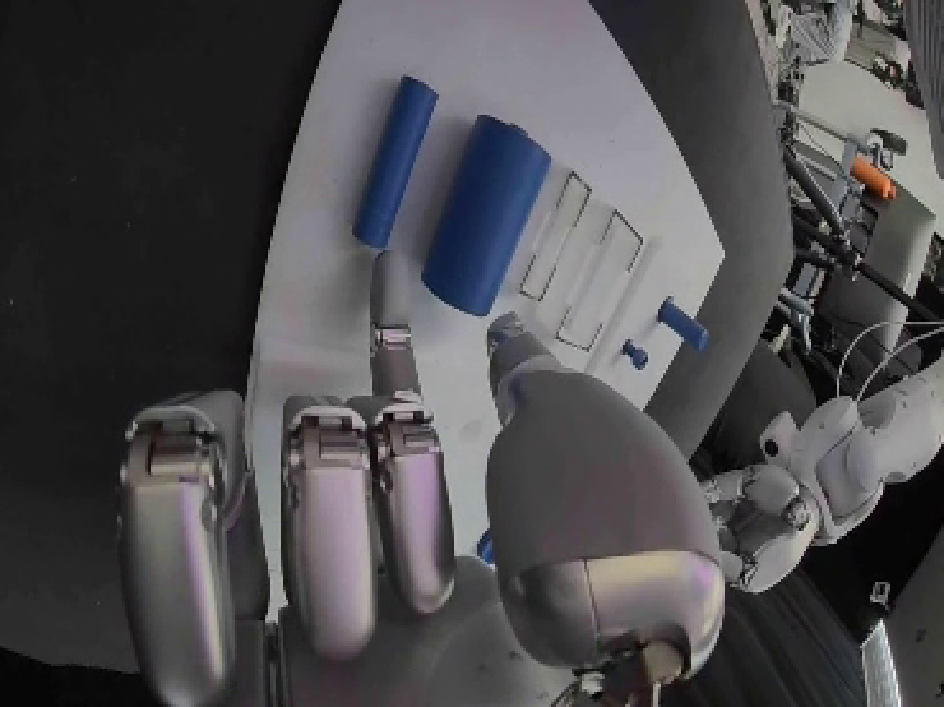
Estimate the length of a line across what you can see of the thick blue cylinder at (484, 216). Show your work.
True size ≈ 2.9 cm
Endpoints: (448, 204), (520, 229)
Apparent size = sqrt((520 - 448)^2 + (229 - 204)^2) = 76 px
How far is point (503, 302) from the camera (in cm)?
18.2
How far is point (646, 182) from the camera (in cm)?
19.2
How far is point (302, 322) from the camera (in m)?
0.14
